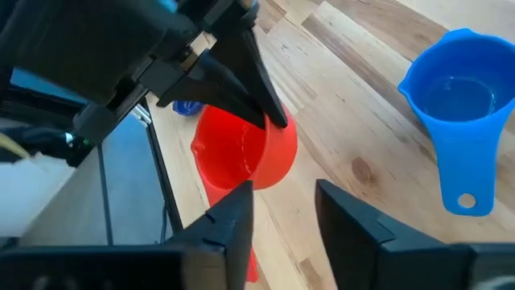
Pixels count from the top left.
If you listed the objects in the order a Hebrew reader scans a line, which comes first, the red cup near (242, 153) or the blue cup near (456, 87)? The blue cup
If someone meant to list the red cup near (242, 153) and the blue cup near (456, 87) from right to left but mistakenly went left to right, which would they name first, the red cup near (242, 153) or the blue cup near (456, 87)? The red cup
